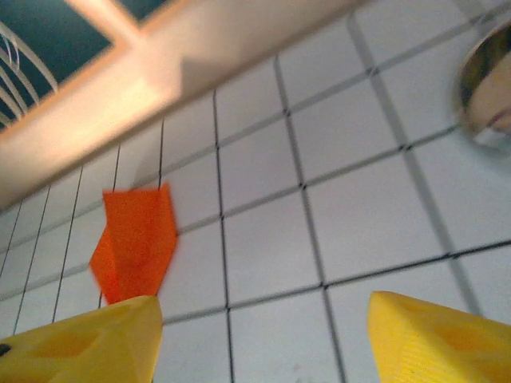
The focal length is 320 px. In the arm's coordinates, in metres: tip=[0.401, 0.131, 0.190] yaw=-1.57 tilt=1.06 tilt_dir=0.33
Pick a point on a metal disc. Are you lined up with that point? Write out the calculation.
Metal disc: at (486, 95)
Going straight down, the gripper lands at: (387, 343)
Offset right in the picture ≈ 0.113 m
Offset up in the picture ≈ 0.169 m
Picture right, in the arm's axes = (cos(yaw), sin(yaw)) = (cos(-1.57), sin(-1.57)) = (0.001, -1.000)
Picture up, in the arm's axes = (-sin(yaw), cos(yaw)) = (1.000, 0.001)
Move = offset right × picture right + offset up × picture up = 0.113 × (0.001, -1.000) + 0.169 × (1.000, 0.001) = (0.169, -0.113) m
New position = tip + move = (0.401, 0.131) + (0.169, -0.113) = (0.570, 0.018) m
Length of the move = √(0.169² + (-0.113)²) = 0.203 m
Lined up (within 0.02 m)? 0.203 ≥ 0.02, so no
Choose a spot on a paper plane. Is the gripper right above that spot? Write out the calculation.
Paper plane: at (136, 244)
Going straight down, the gripper lands at: (387, 343)
Offset right in the picture ≈ -0.264 m
Offset up in the picture ≈ 0.120 m
Picture right, in the arm's axes = (cos(yaw), sin(yaw)) = (cos(-1.57), sin(-1.57)) = (0.001, -1.000)
Picture up, in the arm's axes = (-sin(yaw), cos(yaw)) = (1.000, 0.001)
Move = offset right × picture right + offset up × picture up = -0.264 × (0.001, -1.000) + 0.120 × (1.000, 0.001) = (0.120, 0.264) m
New position = tip + move = (0.401, 0.131) + (0.120, 0.264) = (0.521, 0.395) m
Length of the move = √(0.120² + 0.264²) = 0.290 m
Lined up (within 0.02 m)? 0.290 ≥ 0.02, so no
